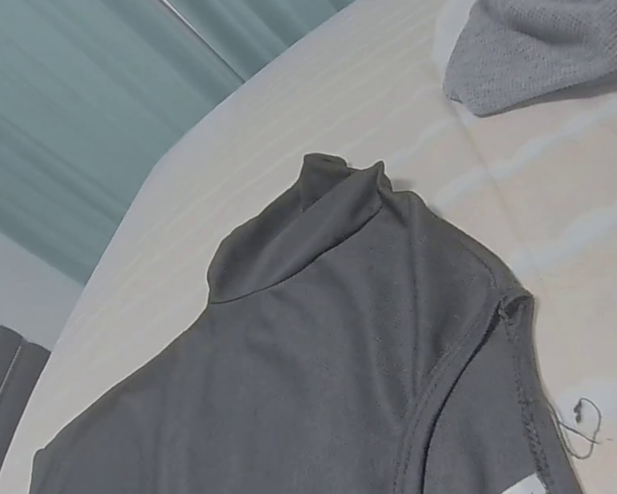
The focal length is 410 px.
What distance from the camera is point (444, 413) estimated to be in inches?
5.95

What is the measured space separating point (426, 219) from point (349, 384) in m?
0.10

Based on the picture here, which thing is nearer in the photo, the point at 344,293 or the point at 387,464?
the point at 387,464

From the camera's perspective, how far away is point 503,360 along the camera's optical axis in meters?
0.15

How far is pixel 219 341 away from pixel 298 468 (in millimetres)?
153

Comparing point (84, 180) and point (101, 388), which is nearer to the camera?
point (101, 388)

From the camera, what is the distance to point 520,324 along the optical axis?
15.3cm

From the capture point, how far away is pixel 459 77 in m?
0.29

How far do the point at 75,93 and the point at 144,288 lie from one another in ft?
5.06

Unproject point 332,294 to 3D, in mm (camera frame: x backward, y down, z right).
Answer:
(-245, 28, 14)

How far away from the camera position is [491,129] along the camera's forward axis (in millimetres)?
264

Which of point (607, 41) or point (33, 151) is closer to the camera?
point (607, 41)

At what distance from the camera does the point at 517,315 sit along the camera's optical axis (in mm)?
157

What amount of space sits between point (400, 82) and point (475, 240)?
0.913ft

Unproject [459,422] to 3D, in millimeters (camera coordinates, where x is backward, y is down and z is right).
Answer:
(-144, 67, 58)

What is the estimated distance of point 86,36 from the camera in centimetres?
153.6

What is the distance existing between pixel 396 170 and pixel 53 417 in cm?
63.7

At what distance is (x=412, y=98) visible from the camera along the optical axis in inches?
14.73

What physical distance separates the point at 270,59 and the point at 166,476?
1524 millimetres

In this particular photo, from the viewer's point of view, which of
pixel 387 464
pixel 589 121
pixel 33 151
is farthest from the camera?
pixel 33 151

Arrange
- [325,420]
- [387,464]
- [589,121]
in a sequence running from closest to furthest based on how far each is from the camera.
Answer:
[387,464], [325,420], [589,121]

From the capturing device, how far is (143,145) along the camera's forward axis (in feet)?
6.10

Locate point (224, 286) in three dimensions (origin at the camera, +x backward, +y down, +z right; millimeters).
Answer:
(-340, 31, -68)
